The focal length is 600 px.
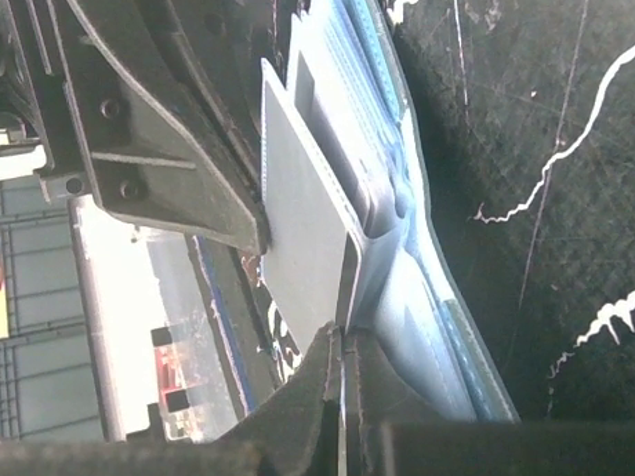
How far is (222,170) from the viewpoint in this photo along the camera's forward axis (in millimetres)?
185

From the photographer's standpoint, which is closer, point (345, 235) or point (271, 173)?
point (345, 235)

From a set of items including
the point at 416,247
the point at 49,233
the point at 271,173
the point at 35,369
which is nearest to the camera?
the point at 416,247

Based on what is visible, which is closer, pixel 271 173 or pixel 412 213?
pixel 412 213

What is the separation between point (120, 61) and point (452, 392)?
0.465ft

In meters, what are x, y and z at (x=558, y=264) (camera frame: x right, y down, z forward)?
(0.042, 0.005, 0.101)

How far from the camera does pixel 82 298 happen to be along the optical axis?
260.4 centimetres

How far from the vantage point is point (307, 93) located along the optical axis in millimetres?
160

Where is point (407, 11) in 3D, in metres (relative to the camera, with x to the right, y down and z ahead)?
(0.020, -0.050, 0.134)

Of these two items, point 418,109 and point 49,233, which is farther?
point 49,233

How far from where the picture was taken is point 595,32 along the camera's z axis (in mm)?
86

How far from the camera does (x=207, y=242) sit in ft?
1.462

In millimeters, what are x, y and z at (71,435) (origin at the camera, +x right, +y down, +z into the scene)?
(-917, 738, 2253)

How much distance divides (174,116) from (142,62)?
0.80 inches

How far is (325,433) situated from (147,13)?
0.166 meters

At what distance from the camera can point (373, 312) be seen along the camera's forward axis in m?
0.139

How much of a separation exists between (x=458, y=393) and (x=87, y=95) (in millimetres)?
161

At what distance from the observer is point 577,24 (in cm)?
8.9

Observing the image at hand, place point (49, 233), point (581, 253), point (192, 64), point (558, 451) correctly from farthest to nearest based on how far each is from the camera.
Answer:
1. point (49, 233)
2. point (192, 64)
3. point (581, 253)
4. point (558, 451)

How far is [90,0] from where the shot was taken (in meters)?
0.190

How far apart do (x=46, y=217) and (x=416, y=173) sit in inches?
118.21

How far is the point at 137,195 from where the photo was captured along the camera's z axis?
223 mm

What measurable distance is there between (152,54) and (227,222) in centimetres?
5.8
